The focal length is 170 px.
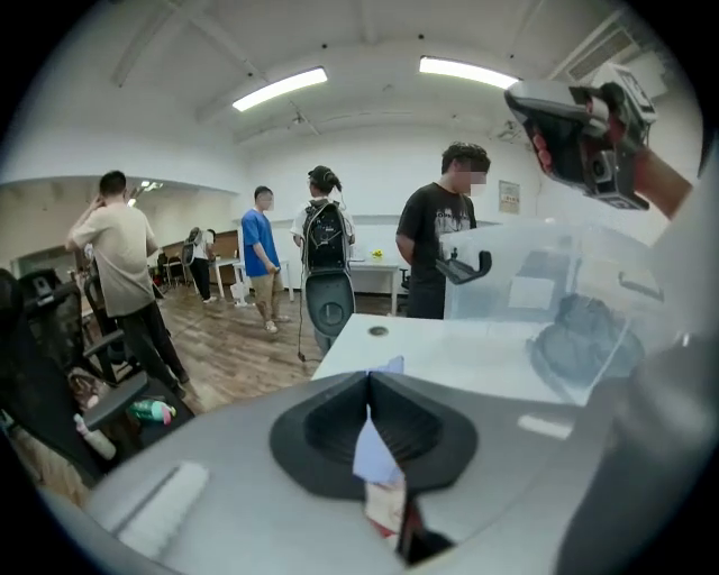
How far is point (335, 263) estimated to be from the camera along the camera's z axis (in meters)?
1.183

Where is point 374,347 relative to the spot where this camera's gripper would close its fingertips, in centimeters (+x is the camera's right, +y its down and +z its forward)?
(1.9, 11.3, 33.5)

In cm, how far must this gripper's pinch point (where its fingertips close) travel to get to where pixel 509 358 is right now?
46.4

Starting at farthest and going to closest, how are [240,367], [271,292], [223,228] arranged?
[223,228] > [271,292] > [240,367]

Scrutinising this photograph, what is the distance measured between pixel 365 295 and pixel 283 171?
9.575 ft

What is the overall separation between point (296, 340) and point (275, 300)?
2.100 ft

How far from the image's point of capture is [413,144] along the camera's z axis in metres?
2.229

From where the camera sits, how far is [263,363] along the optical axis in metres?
1.424

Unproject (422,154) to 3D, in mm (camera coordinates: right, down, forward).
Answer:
(946, -2152, 2258)

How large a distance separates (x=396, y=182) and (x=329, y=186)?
1830mm

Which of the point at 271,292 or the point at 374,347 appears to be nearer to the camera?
the point at 374,347

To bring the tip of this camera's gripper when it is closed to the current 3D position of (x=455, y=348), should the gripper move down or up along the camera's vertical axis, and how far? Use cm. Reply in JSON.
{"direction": "down", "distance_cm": 11.7}

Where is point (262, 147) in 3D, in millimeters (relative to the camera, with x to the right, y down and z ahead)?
(-2111, -2875, 2587)

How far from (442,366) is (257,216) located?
6.588 ft

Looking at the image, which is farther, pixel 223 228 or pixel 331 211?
pixel 223 228

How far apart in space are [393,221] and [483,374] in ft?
8.981

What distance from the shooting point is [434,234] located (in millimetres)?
867

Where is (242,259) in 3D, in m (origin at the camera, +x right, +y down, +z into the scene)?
(-2.844, -0.619, 3.408)

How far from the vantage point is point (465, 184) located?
75.5cm

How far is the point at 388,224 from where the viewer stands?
9.029 feet

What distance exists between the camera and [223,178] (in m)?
2.251

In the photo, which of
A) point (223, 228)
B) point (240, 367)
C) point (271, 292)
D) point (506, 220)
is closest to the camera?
point (240, 367)

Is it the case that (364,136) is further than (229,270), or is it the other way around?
(229,270)

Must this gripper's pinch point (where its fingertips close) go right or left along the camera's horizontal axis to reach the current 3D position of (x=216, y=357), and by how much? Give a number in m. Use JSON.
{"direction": "left", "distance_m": 1.599}

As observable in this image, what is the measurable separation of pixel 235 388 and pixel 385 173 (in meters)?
3.369

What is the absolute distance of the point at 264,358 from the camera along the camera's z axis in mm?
1483

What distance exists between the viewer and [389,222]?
8.995ft
